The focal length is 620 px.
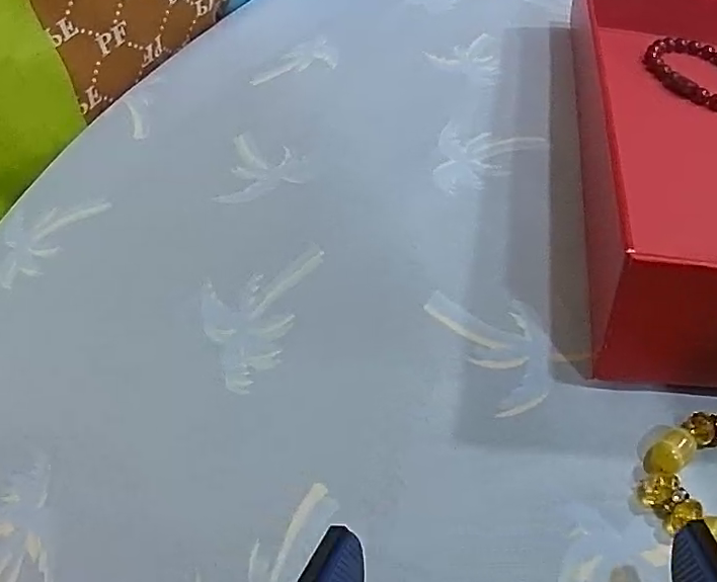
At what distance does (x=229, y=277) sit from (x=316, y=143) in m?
0.076

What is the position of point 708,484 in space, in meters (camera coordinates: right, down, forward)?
(0.088, 0.049, 0.134)

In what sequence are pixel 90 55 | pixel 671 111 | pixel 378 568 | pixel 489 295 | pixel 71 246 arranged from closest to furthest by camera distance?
pixel 378 568, pixel 489 295, pixel 71 246, pixel 671 111, pixel 90 55

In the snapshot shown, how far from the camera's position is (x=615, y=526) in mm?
132

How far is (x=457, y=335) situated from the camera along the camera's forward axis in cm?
17.7

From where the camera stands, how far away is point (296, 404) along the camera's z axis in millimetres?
168

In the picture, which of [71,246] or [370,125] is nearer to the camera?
[71,246]

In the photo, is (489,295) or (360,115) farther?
(360,115)

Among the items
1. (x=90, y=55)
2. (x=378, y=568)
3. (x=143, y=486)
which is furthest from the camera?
(x=90, y=55)

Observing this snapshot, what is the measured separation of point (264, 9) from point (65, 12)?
144mm

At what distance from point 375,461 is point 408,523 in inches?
0.75

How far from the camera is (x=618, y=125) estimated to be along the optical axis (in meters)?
0.236

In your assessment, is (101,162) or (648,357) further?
(101,162)

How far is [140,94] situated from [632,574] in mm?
290

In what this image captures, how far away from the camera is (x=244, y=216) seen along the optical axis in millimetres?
223

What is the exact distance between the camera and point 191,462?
16.0 cm

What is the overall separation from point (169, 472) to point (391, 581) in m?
0.067

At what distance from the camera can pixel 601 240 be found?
16.1cm

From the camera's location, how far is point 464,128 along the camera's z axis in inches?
9.71

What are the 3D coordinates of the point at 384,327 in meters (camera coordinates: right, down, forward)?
(0.008, 0.011, 0.182)

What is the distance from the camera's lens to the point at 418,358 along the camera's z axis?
173 millimetres

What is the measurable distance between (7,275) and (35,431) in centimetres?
7.4

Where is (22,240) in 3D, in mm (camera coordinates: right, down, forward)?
(-137, -24, 226)
